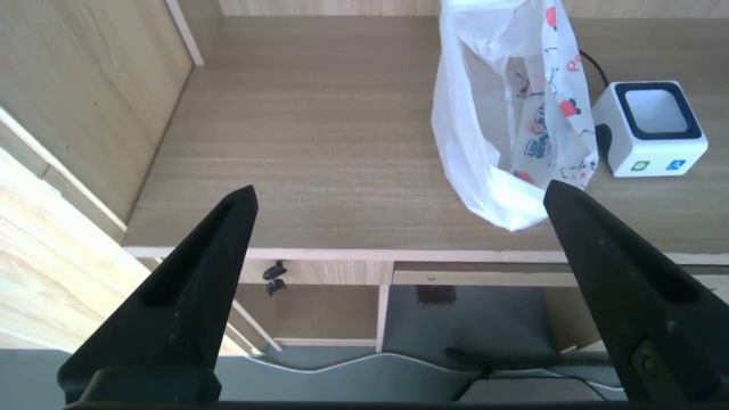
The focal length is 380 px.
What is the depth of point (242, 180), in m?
0.47
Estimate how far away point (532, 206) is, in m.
0.37
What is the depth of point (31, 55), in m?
0.32
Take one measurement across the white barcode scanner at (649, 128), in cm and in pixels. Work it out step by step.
Real size ≈ 12.1 cm
Endpoints: (649, 82), (651, 176)
Size in the image = √((651 − 649)² + (176 − 82)²) = 94 px
